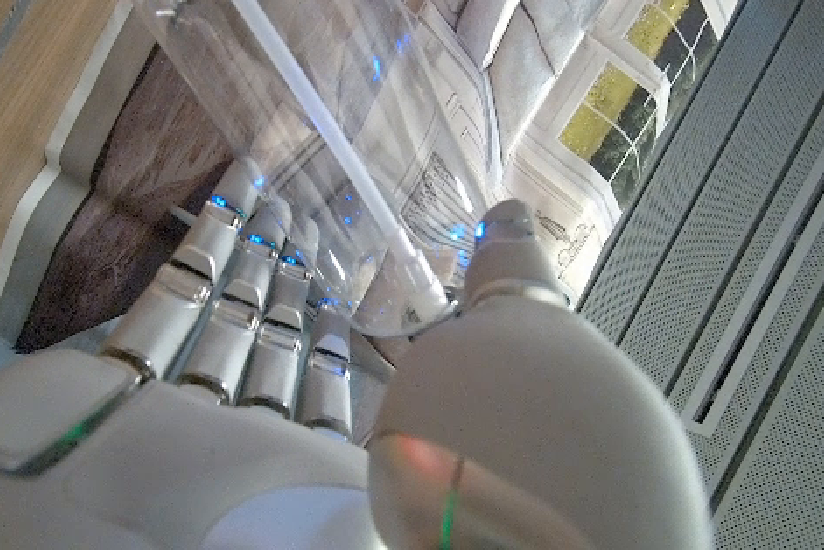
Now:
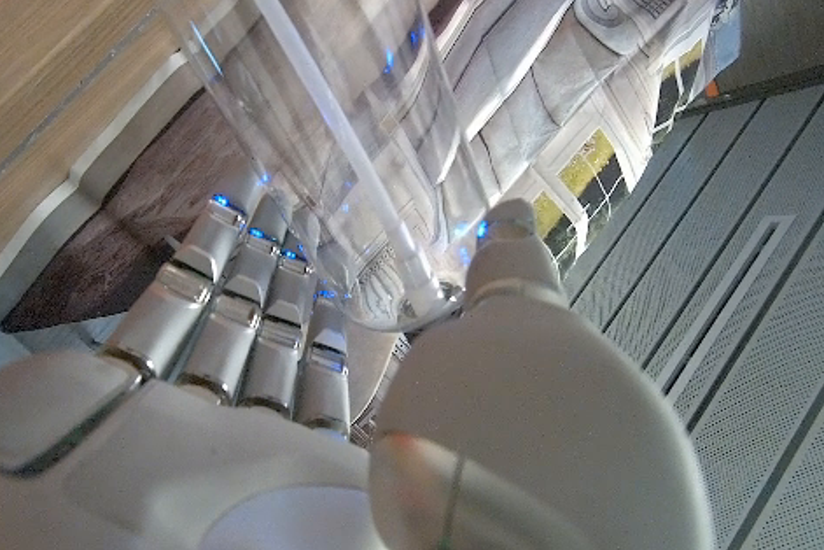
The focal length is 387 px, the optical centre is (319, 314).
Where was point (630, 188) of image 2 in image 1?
[719, 33]
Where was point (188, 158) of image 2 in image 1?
[176, 104]
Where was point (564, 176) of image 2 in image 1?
[632, 36]
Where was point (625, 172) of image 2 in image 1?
[711, 14]
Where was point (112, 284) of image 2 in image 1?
[123, 277]
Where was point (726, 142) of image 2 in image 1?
out of view
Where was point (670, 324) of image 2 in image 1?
[767, 202]
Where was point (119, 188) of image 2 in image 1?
[105, 159]
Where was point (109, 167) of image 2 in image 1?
[88, 136]
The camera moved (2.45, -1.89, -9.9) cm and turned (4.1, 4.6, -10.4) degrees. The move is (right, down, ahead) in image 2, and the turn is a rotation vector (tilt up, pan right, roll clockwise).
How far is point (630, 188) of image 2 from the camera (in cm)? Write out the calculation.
Match in image 1: (719, 33)
Lens distortion: small, but non-square pixels can throw off triangulation
Depth by eye ≈ 93.2 cm
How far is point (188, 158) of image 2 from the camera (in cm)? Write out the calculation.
Match in image 1: (176, 104)
Lens distortion: small, but non-square pixels can throw off triangulation
Depth by eye ≈ 56.1 cm
